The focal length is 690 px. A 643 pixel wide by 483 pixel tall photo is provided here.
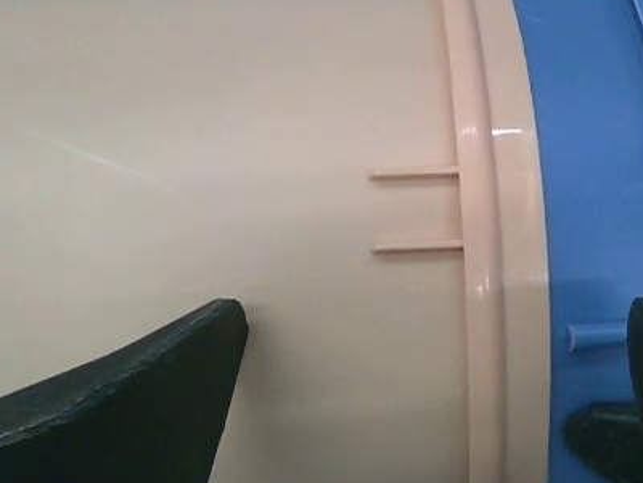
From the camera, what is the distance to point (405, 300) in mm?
153

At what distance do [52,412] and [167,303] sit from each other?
0.201 ft

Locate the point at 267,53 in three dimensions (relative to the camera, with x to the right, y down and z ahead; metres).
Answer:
(-0.012, -0.044, 0.166)

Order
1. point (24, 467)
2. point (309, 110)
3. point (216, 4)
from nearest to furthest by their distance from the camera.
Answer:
1. point (24, 467)
2. point (309, 110)
3. point (216, 4)

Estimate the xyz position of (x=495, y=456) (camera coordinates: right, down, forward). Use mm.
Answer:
(39, 48, 154)

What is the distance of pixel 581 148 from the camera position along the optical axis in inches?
5.96

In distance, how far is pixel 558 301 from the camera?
0.494 ft

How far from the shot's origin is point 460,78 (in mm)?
155

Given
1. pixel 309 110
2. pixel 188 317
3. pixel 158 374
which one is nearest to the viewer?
pixel 158 374

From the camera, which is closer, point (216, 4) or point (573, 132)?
point (573, 132)

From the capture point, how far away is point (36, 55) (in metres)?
0.17

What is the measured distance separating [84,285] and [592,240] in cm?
10.9

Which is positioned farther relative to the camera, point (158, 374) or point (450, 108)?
point (450, 108)

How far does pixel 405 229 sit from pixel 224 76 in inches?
2.14

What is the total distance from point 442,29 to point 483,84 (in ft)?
0.07

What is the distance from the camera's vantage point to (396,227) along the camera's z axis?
15.2 cm

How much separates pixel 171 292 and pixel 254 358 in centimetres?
2.2

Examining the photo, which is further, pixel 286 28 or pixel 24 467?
pixel 286 28

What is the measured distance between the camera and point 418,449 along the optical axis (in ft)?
0.51

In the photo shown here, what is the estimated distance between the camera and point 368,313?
15.3 centimetres

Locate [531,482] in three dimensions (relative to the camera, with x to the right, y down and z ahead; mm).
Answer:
(49, 56, 157)

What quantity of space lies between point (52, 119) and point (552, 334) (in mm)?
119

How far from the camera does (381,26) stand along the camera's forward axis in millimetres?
168
